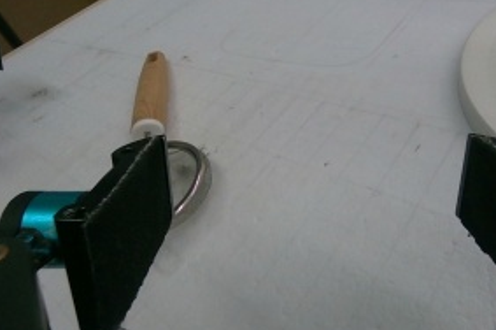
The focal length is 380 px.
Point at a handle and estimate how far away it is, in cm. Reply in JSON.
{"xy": [153, 90], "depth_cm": 27.1}
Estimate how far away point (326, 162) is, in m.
0.19
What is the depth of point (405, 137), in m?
0.19
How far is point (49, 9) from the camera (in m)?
1.66
